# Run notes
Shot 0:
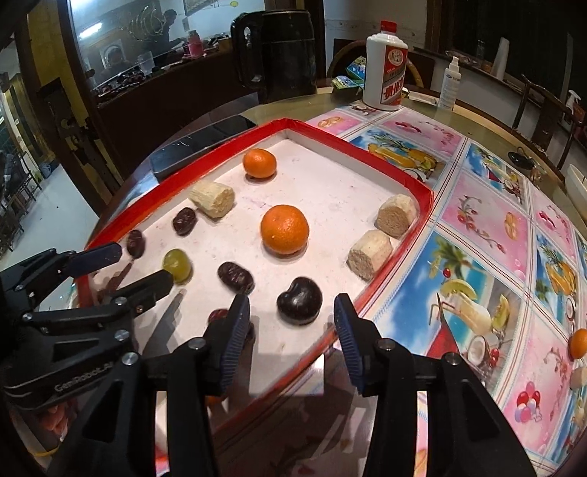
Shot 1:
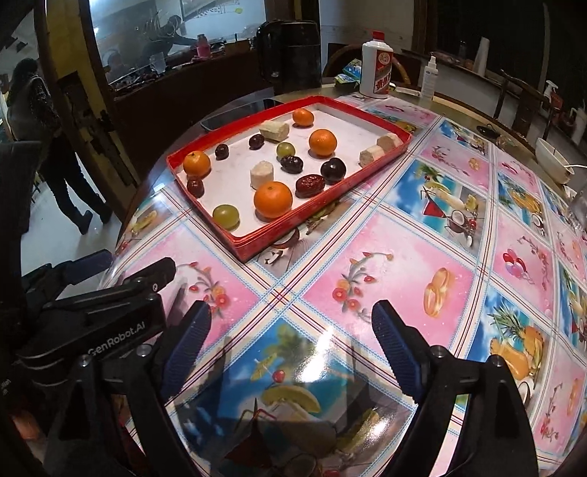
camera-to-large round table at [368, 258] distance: 20 cm
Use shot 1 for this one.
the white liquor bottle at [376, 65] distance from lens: 41 cm
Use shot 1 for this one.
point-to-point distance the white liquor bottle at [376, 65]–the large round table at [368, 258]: 49 cm
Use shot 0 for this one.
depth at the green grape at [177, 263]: 16 cm
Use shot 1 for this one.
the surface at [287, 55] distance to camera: 49 cm
